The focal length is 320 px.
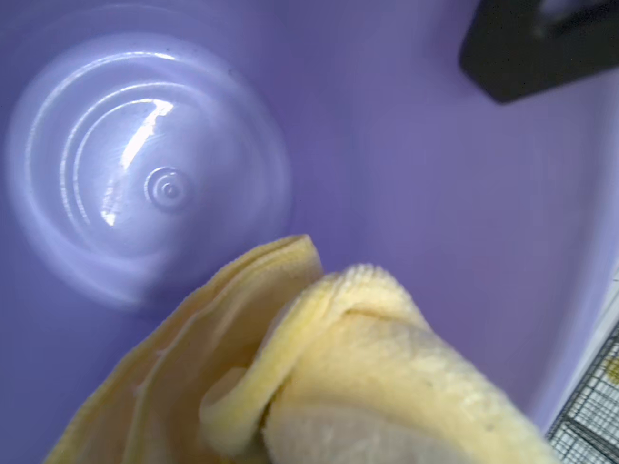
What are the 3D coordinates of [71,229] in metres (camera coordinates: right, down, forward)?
(-0.107, -0.001, 0.143)

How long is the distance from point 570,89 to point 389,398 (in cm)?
7.3

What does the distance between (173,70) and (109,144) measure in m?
0.04

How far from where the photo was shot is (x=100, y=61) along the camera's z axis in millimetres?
133

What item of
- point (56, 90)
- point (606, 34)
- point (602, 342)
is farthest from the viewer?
point (602, 342)

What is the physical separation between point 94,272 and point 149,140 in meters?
0.06

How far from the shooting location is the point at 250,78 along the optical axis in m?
0.14

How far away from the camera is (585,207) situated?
0.08 m

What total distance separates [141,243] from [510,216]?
0.15 metres

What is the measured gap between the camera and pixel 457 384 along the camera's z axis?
0.06 m

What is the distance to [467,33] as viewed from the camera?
2.82 inches

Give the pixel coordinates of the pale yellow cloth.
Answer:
(367,362)

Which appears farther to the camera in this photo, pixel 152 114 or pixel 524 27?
pixel 152 114

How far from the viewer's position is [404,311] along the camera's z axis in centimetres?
7.3

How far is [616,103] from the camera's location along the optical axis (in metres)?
0.07

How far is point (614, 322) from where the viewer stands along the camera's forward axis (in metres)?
0.44

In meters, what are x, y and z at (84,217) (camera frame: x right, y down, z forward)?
(-0.102, -0.006, 0.144)

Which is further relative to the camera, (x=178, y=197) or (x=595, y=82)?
(x=178, y=197)
